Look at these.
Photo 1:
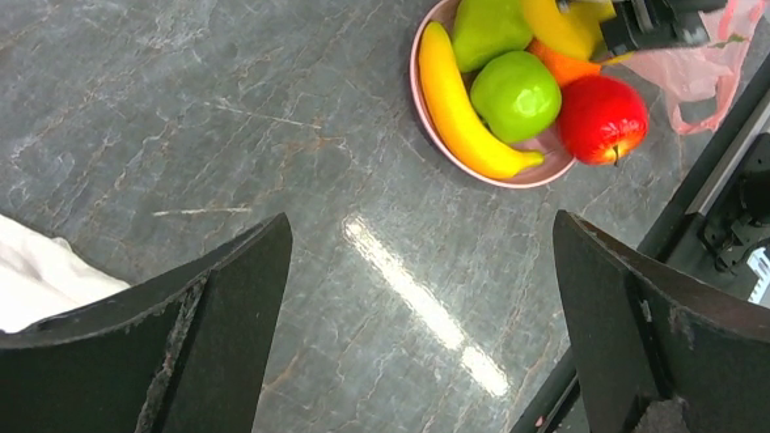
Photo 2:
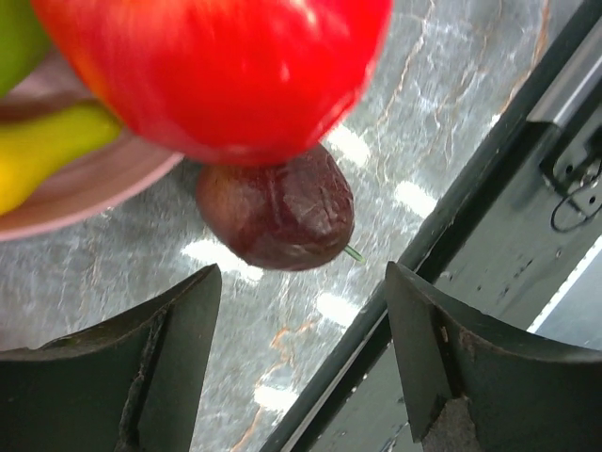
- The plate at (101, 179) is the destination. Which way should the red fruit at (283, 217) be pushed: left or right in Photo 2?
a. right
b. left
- b. left
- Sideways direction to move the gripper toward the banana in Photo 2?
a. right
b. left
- b. left
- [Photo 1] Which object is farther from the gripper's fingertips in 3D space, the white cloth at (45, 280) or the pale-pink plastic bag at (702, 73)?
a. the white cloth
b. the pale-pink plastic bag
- b. the pale-pink plastic bag
